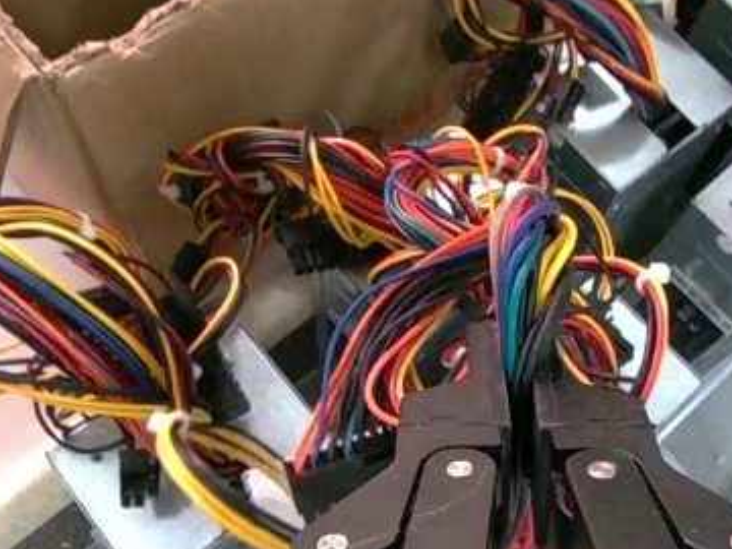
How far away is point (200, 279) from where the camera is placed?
0.346 m

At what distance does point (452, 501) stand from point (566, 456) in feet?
0.069

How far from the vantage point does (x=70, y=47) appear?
1.368 feet

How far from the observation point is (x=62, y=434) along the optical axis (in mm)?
320

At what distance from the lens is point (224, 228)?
37.7cm

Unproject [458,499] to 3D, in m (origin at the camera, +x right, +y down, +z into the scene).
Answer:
(0.012, 0.028, 0.109)

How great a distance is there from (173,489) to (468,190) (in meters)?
0.148

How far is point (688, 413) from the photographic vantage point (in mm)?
493

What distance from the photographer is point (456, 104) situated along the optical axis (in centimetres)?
48.3

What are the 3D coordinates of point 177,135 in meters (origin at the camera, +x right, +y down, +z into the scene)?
(-0.074, -0.055, 0.369)

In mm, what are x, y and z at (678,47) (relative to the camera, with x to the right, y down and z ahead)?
(144, -104, 404)

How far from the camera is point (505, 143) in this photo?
33.7cm

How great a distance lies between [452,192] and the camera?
0.306 m

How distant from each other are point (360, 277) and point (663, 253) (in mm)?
164

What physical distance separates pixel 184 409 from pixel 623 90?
239 millimetres

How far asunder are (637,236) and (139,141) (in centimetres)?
22.9

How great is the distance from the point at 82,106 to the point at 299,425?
13.8cm

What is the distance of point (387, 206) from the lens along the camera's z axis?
297 mm
